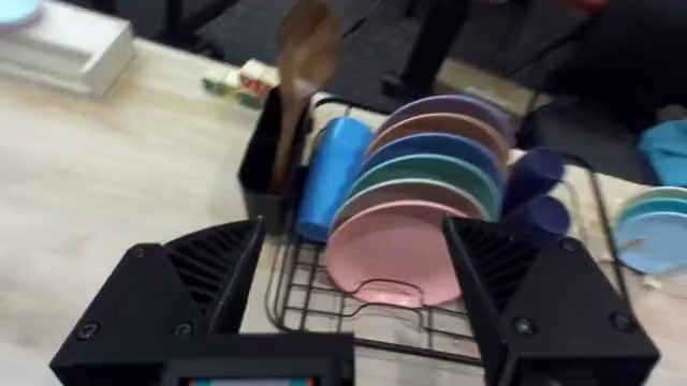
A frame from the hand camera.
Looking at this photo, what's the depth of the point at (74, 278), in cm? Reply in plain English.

The point at (74, 278) appears at a camera distance of 43.5 centimetres.

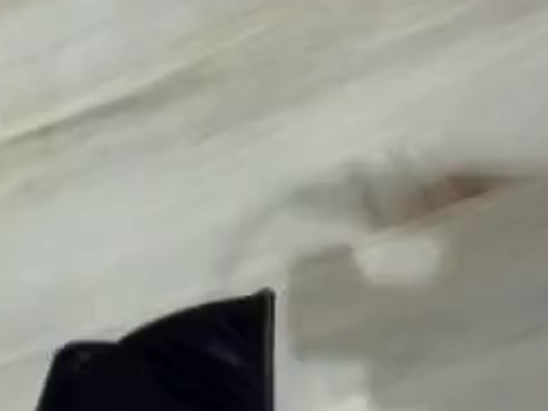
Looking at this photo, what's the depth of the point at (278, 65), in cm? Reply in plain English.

The point at (278, 65) appears at a camera distance of 50.7 centimetres.

